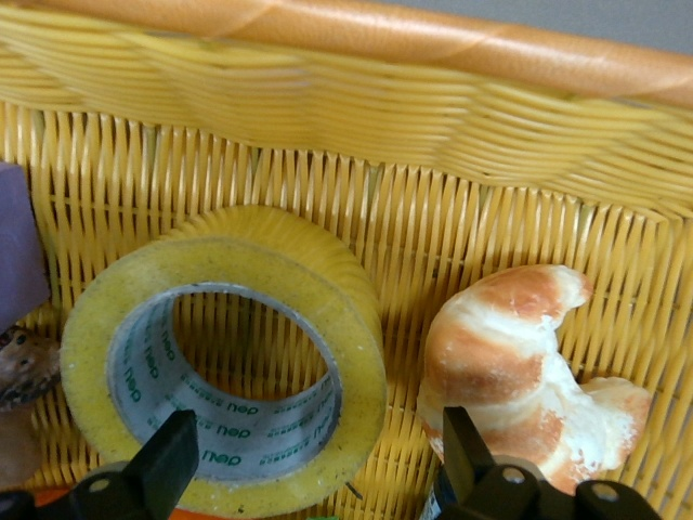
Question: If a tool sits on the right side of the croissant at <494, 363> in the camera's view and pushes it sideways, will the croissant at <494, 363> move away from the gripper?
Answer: no

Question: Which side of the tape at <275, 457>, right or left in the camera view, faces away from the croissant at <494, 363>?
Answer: left

